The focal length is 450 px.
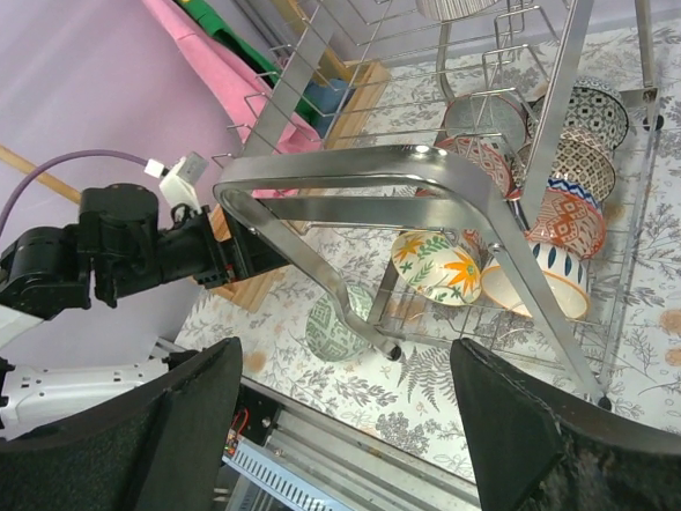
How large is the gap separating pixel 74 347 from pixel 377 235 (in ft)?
1.991

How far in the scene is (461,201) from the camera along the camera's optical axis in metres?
0.209

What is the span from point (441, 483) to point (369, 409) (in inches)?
5.41

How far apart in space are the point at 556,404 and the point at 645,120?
668 millimetres

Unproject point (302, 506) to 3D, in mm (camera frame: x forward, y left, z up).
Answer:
(608, 52, -344)

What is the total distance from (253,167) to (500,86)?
0.645 m

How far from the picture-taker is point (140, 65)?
86.5cm

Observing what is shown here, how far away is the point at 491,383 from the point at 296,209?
0.242 m

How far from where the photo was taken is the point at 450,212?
9.00 inches

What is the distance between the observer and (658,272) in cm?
50.8

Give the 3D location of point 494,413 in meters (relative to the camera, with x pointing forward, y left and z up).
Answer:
(0.102, -0.035, -0.036)

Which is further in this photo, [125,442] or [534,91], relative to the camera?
[534,91]

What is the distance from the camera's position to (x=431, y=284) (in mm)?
609

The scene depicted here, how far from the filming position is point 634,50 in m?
0.666

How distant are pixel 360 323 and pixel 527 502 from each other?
18.93 inches

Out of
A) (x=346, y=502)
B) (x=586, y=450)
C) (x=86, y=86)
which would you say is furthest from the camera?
(x=86, y=86)

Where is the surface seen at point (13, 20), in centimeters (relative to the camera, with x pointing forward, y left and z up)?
(70.8, 50.6, 36.4)

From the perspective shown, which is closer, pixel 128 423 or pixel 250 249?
pixel 128 423

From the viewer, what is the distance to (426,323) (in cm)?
64.2

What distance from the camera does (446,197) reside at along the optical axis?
0.698 ft

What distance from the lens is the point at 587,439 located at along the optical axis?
0.062 metres

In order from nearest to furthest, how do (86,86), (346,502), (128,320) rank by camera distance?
(346,502) < (86,86) < (128,320)

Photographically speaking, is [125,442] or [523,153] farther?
[523,153]
